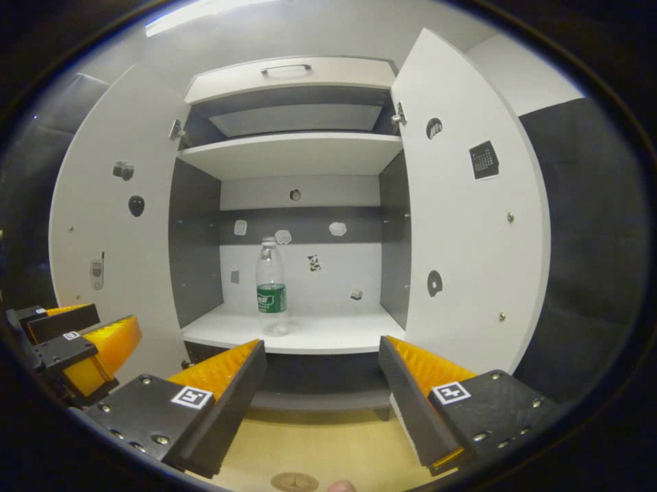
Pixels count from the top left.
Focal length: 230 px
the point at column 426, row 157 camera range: 29.5 cm
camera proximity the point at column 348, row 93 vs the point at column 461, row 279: the point at column 461, row 279
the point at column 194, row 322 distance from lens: 41.8 cm
